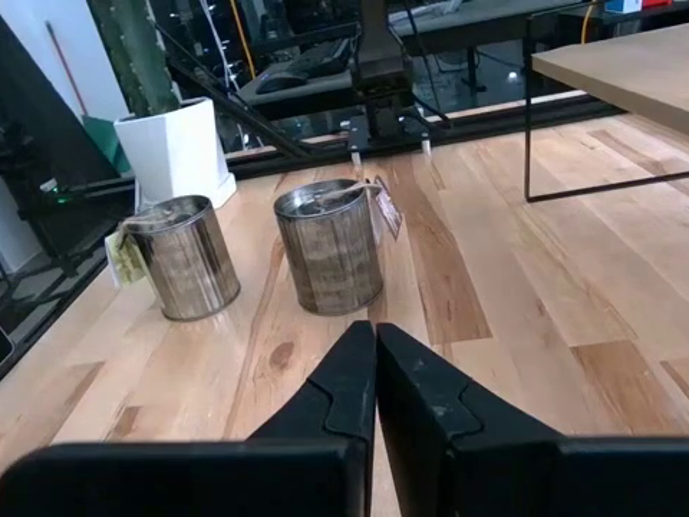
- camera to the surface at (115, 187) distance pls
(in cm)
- approx. 74.8 centimeters
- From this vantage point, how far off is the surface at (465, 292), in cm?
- approx. 37.8 centimeters
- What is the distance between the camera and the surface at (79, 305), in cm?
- approx. 48.4 centimeters
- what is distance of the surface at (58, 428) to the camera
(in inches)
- approx. 12.7 inches
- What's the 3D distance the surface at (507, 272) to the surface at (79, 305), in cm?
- approx. 42.6 centimeters
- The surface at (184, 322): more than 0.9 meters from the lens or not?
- no
